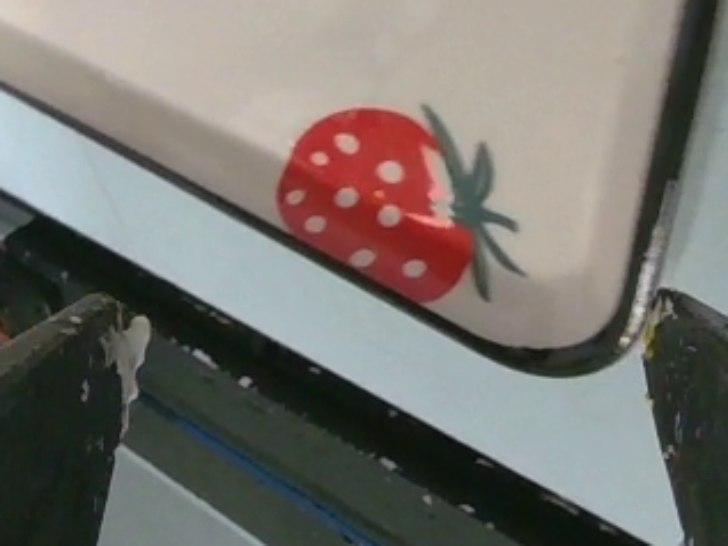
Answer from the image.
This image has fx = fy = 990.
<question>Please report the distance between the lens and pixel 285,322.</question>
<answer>0.384 meters</answer>
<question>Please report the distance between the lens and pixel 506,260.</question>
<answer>0.277 meters</answer>
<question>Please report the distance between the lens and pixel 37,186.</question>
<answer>0.461 meters</answer>
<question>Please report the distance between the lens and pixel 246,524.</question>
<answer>0.510 meters</answer>
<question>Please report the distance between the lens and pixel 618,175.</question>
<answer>0.232 meters</answer>
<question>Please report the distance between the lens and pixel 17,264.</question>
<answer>0.516 meters</answer>
